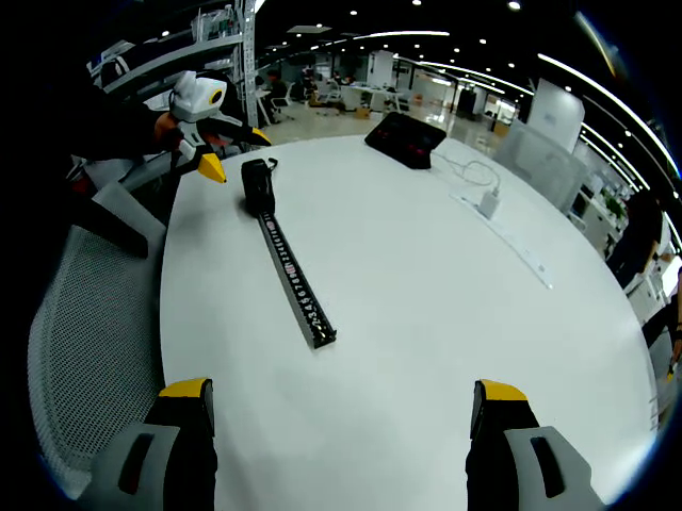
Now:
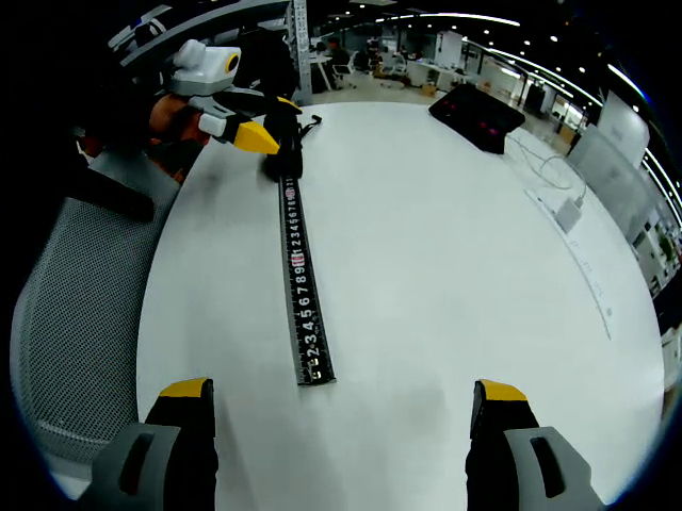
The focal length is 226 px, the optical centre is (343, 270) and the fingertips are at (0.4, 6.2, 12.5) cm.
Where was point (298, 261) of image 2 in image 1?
[290, 269]
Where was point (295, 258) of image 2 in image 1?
[288, 268]
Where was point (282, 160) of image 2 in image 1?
[259, 198]
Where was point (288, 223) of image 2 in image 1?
[277, 244]
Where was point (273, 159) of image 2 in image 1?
[248, 198]
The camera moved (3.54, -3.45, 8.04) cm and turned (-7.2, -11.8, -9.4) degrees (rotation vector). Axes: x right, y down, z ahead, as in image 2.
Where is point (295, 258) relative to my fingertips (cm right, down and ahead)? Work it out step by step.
In image 1: (288, 268)
Lens distortion: small
Without the rotation = (288, 268) rotated by (7.2, 11.8, 9.4) degrees = (338, 235)
Shift in x = 338 - 295 = 43 px
Pixels from centre = 338 - 343 = -5 px
Depth = (focal length × move right - pixels from centre × move ahead) / shift = (226 × 3.54 - (-5) × 8.04) / 43 = (800.04 - (-40.2)) / 43 = 840.24 / 43 = 19.5 cm
Right of the camera = (x - centre x) × depth / focal length = (295 - 343) × 19.5 / 226 = -4.1 cm
Down from the camera = (y - centre y) × depth / focal length = (258 - 270) × 19.5 / 226 = -1.0 cm
Offset = (right, down, depth) - fingertips = (-4.1, -1.0, 19.5) - (0.4, 6.2, 12.5) = (-4.5, -7.2, 7.0) cm
Between the fingers? no
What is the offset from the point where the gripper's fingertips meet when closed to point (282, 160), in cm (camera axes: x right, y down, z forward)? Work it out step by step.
In image 1: (259, 198)
Lens distortion: significant, but it mostly cancels in the depth
Without the rotation = (259, 198) rotated by (7.2, 11.8, 9.4) degrees = (321, 160)
Shift in x = 321 - 282 = 39 px
Pixels from centre = 321 - 343 = -22 px
Depth = (focal length × move right - pixels from centre × move ahead) / shift = (226 × 3.54 - (-22) × 8.04) / 39 = (800.04 - (-176.88)) / 39 = 976.92 / 39 = 25.0 cm
Right of the camera ≈ -7.6 cm
Down from the camera ≈ -13.6 cm
Offset = (right, down, depth) - fingertips = (-7.6, -13.6, 25.0) - (0.4, 6.2, 12.5) = (-8.0, -19.8, 12.5) cm
Between the fingers? no
